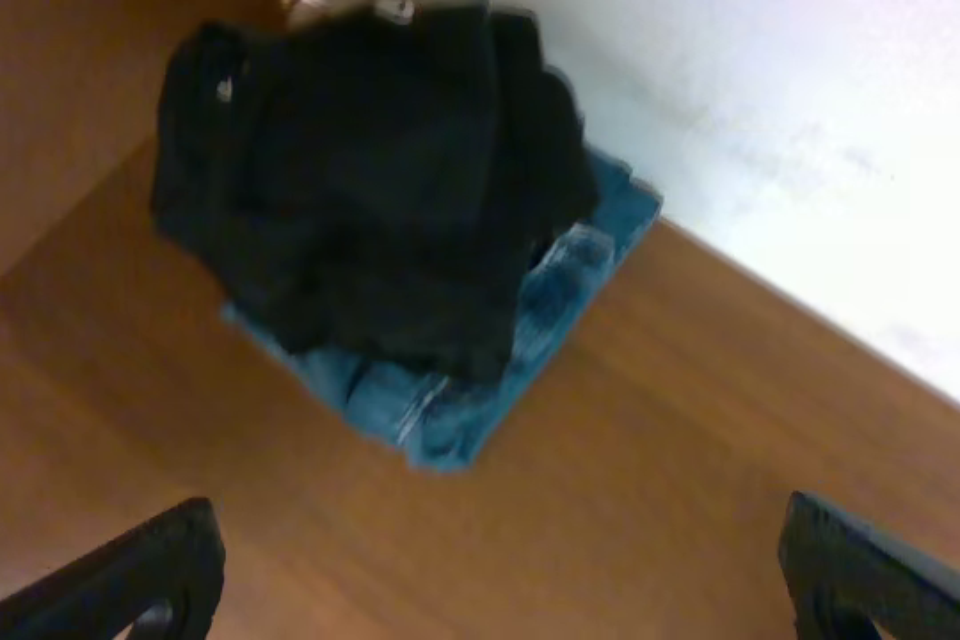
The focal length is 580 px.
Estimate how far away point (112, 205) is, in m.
0.507
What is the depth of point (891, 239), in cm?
40.3
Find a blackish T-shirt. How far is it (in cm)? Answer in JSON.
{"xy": [372, 178], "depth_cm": 28.0}
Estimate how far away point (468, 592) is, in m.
0.432
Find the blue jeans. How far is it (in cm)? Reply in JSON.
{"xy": [539, 331], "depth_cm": 44.3}
